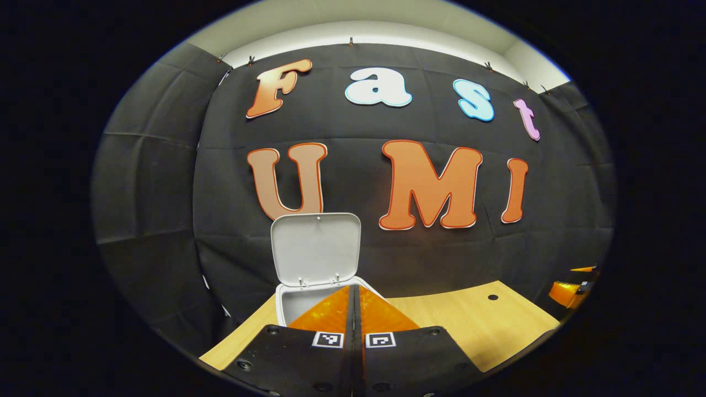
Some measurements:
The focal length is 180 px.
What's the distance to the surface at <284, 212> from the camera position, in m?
0.594

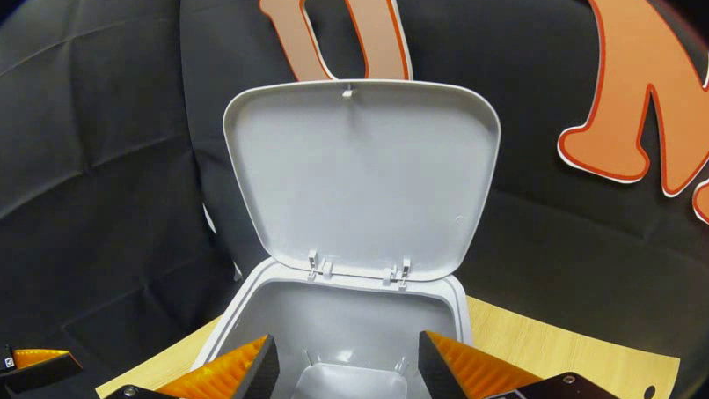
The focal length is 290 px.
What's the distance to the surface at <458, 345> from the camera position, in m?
0.117

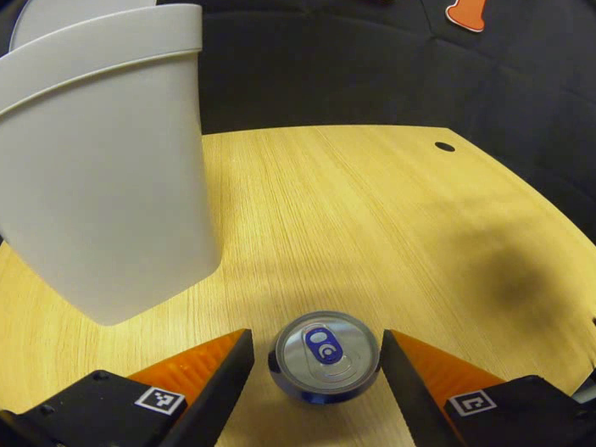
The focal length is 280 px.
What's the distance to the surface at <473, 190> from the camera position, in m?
0.459

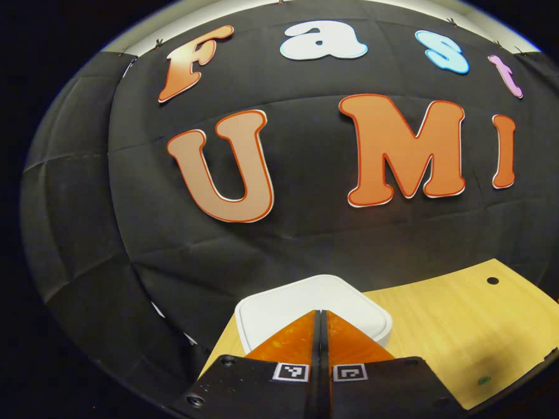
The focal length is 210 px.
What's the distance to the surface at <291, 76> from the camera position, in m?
0.404

